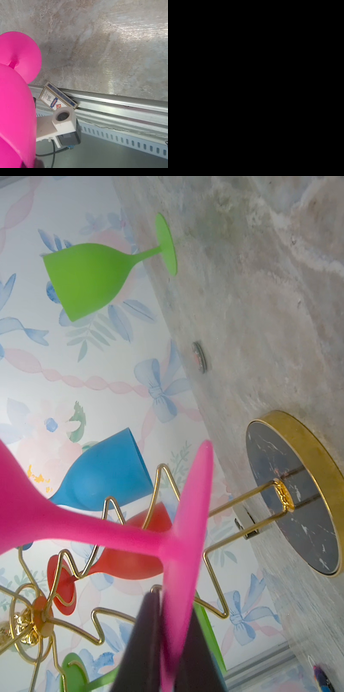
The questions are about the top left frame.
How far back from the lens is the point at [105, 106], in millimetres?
388 mm.
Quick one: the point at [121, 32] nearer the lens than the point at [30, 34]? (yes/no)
Yes.
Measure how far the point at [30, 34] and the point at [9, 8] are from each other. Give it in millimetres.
68 mm.
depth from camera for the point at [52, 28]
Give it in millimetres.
315 mm.
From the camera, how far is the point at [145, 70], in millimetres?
306 mm.
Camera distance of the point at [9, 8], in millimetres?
320 mm.
